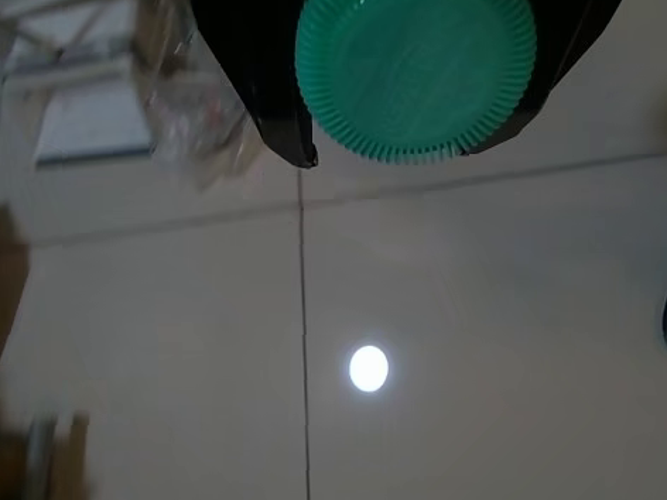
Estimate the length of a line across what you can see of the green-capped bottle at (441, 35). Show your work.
Actual size ≈ 2.9 cm
Edge pixels: (297, 35), (536, 35)
Size in pixels = 536 - 297 = 239 px
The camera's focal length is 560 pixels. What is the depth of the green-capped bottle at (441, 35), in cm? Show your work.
Distance = focal length * actual size / size in pixels = 560 * 2.9 / 239 = 6.8 cm
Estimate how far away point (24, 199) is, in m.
0.863
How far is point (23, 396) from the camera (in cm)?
80.4
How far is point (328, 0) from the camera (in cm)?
6.5
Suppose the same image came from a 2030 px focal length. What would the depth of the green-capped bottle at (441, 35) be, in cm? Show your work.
Distance = focal length * actual size / size in pixels = 2030 * 2.9 / 239 = 24.6 cm
